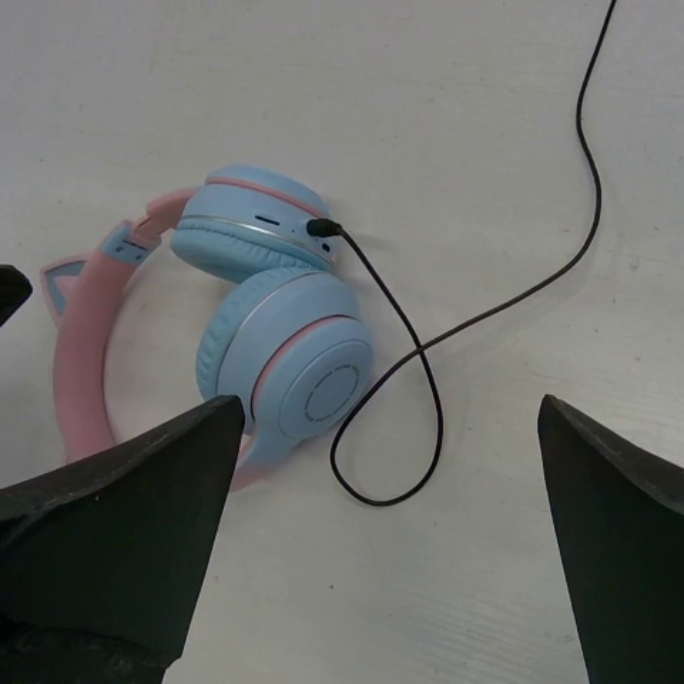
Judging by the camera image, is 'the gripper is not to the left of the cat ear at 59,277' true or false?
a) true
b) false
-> a)
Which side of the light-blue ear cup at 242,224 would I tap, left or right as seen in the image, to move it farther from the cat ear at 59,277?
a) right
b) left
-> b)
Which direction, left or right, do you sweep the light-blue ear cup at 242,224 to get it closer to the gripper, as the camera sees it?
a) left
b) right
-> b)
